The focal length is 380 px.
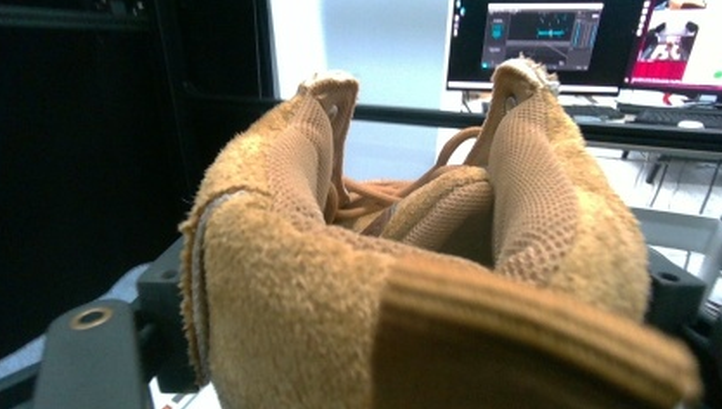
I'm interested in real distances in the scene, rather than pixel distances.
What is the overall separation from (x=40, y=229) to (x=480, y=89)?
144.7cm

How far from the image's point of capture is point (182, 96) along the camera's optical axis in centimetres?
123.4

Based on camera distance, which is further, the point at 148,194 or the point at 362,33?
the point at 362,33

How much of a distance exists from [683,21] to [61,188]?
6.190 feet

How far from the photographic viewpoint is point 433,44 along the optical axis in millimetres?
1390

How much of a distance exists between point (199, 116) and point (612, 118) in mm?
1338

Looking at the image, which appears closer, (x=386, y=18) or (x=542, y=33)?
(x=542, y=33)

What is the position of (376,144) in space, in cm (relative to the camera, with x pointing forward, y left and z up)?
(161.6, -6.7, 25.6)

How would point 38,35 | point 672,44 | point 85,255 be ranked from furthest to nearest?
point 672,44 → point 85,255 → point 38,35

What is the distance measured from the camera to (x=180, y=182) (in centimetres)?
133.4

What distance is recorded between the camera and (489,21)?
1313 millimetres

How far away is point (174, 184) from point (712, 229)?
1914mm

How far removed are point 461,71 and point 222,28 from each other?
841 mm

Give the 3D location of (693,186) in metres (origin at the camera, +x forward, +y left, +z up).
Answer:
(1.504, -1.339, 0.073)

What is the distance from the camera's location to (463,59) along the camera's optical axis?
1.384 meters

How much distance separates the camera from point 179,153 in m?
1.278

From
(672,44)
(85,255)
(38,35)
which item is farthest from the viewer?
(672,44)

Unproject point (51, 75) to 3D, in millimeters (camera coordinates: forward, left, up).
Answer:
(942, 782, 326)

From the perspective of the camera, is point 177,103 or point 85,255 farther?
point 177,103

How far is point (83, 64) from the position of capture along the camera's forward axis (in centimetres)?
101.3

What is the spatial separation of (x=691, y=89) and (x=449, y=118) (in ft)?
2.982

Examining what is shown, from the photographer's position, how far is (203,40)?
1184 millimetres

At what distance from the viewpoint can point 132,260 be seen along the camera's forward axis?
49.96 inches
